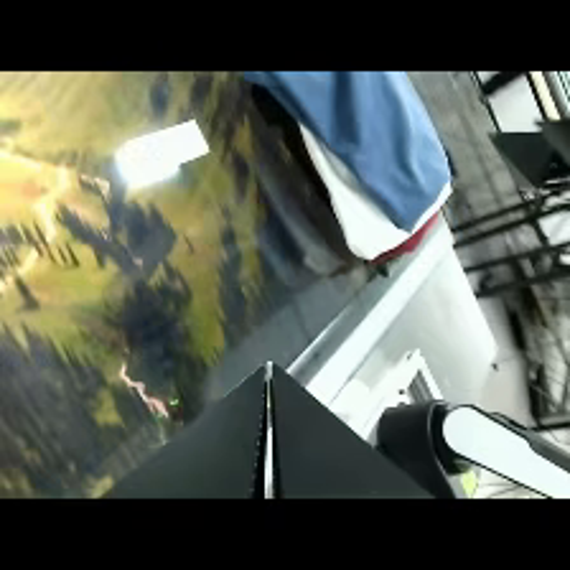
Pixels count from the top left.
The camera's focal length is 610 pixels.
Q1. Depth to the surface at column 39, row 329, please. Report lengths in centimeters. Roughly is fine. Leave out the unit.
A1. 49

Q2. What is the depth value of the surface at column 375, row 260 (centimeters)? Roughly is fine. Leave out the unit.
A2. 87

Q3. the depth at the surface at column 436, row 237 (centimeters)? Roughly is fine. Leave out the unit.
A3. 112

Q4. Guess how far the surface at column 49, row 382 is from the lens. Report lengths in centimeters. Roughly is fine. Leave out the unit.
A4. 48

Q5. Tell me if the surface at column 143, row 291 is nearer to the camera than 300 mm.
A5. No.

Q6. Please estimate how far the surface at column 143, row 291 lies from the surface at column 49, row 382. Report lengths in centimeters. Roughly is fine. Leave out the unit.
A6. 13

